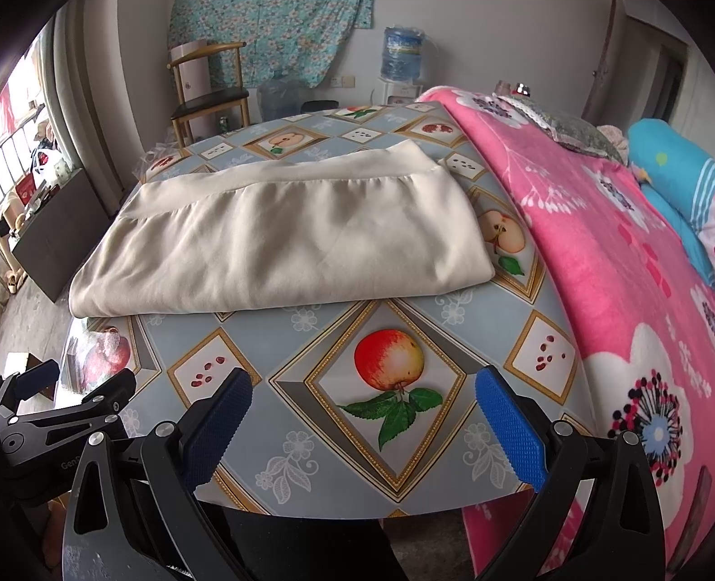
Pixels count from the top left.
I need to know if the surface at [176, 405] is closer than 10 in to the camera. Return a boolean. True
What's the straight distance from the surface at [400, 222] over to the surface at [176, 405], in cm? 26.9 cm.
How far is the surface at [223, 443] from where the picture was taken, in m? 0.079 m.
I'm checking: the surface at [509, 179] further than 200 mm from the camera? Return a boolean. True
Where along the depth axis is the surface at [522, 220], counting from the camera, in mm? 309 mm.
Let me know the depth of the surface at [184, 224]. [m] 0.272 m.
